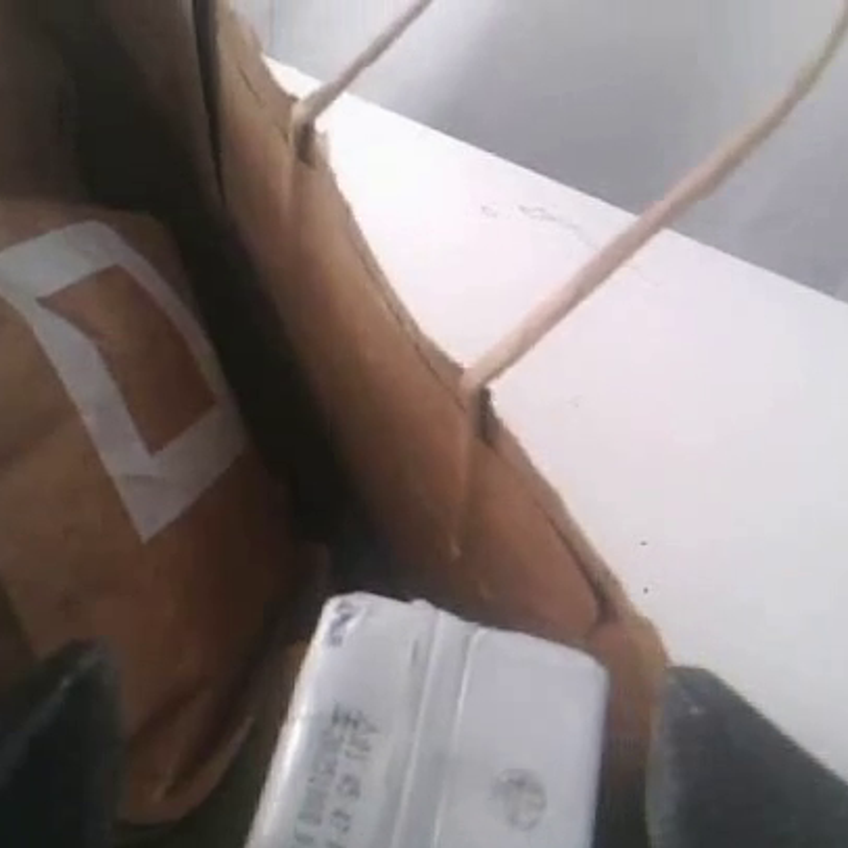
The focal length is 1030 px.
Looking at the brown-orange pouch near (3, 462) and the small white carton near (429, 803), the one closer to the robot's fingers is the small white carton.
